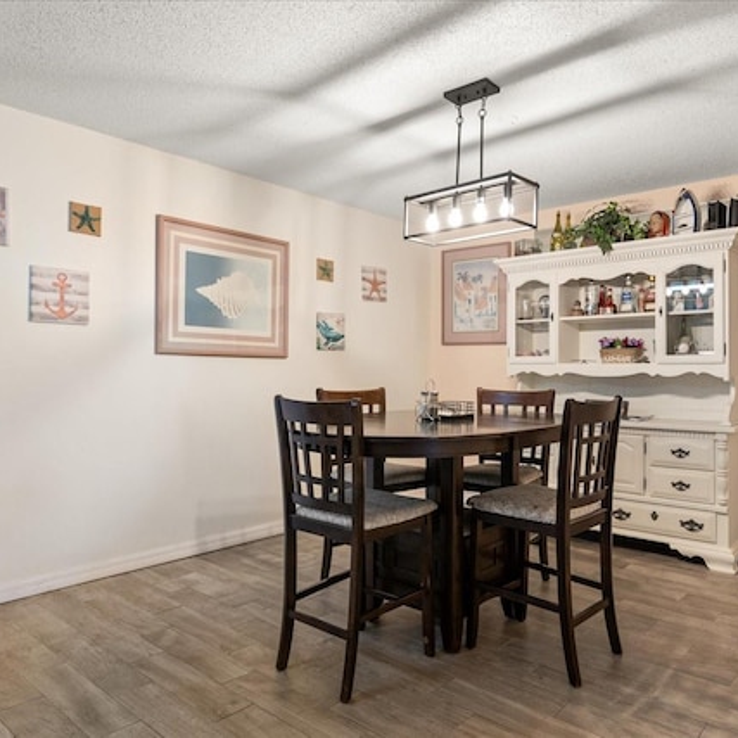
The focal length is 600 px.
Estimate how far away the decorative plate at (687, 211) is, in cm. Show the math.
Edges: (686, 188), (687, 232)
Actual size ~ 26.0 cm
Size in the image = sqrt((687 - 686)**2 + (232 - 188)**2) = 44 px
Distance from the camera = focal length * actual size / size in the image = 600 * 26.0 / 44 = 354.5 cm
